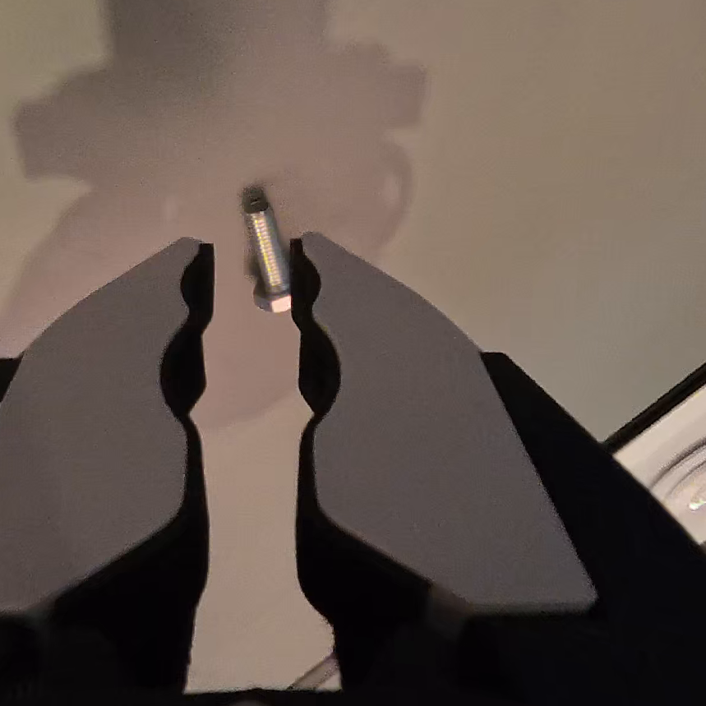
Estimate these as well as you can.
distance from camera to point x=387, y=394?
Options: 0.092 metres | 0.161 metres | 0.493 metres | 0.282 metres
0.092 metres
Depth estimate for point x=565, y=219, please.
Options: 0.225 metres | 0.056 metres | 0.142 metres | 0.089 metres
0.225 metres
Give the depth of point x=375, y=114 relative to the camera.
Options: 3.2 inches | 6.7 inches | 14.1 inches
6.7 inches
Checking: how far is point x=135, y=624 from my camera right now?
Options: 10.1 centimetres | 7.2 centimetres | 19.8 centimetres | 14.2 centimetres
7.2 centimetres
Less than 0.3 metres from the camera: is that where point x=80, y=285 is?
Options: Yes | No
Yes
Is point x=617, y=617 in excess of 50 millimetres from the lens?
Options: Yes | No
Yes
